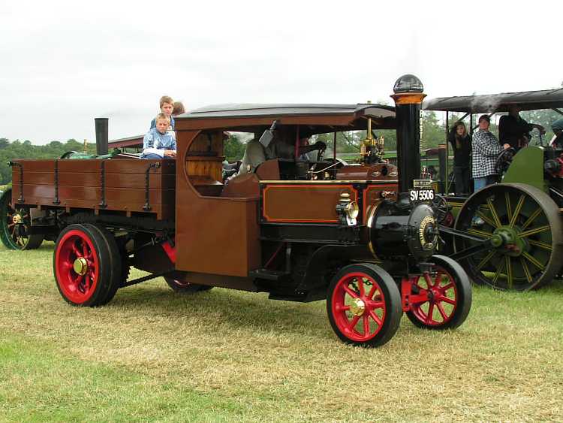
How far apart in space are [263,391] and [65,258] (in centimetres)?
325

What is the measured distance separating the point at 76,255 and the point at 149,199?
116cm

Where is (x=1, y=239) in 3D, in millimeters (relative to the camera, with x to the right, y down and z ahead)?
(-4244, 422, 10906)

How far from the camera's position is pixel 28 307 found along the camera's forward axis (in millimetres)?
6262

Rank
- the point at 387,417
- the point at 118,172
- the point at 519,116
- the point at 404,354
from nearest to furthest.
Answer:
the point at 387,417 → the point at 404,354 → the point at 118,172 → the point at 519,116

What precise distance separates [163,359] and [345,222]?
1515 mm

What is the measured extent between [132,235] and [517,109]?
174 inches

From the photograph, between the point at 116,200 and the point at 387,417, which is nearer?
the point at 387,417

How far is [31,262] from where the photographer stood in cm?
912

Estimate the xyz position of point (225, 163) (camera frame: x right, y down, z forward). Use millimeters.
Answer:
(-609, -523, 7824)

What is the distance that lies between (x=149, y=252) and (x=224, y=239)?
3.74 feet

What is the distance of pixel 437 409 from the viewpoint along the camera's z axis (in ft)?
12.2

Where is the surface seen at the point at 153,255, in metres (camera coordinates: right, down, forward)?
(-1.12, 0.38, 6.30)

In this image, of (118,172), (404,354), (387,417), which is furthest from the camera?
(118,172)

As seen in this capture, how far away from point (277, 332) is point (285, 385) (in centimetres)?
130

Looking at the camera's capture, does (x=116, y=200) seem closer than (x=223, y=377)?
No

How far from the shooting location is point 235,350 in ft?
16.0

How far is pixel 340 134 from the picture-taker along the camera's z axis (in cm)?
614

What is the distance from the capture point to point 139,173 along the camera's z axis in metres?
6.05

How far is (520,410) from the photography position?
3715mm

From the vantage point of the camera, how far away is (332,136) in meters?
6.15

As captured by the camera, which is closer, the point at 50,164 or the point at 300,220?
the point at 300,220
